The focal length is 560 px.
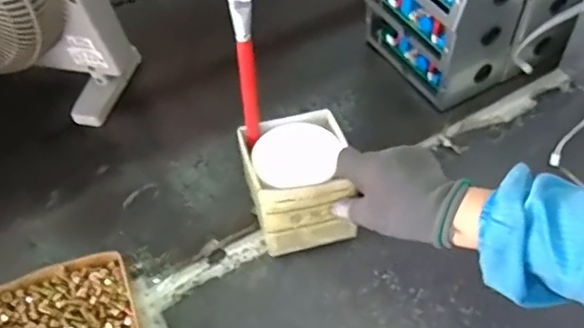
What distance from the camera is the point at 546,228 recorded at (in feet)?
1.47

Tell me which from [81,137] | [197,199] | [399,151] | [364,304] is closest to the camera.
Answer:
[399,151]

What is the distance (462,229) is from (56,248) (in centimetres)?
47.8

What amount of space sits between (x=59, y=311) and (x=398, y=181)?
38.2 centimetres

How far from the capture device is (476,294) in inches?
23.93

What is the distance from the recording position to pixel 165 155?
0.76 metres

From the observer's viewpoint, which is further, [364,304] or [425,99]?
[425,99]

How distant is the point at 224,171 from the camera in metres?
0.74

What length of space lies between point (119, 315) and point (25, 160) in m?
0.30

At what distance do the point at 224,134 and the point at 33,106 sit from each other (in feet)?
0.95

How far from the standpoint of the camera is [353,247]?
64.9 cm

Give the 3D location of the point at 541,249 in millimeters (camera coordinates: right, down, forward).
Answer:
(204, 70, 454)

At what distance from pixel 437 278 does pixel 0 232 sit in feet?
1.75

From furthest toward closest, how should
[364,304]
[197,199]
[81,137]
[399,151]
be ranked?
[81,137] > [197,199] > [364,304] > [399,151]

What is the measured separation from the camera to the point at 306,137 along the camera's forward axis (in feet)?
2.05

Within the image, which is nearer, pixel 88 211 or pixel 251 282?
pixel 251 282

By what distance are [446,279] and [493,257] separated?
15.1cm

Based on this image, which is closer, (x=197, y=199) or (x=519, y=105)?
(x=197, y=199)

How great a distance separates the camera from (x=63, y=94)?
32.75 inches

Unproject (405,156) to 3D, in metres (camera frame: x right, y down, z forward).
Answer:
(0.112, -0.008, 0.552)

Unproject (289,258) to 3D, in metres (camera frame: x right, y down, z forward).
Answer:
(-0.003, 0.110, 0.646)

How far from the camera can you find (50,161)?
2.509ft

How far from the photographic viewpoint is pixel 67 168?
75.4cm
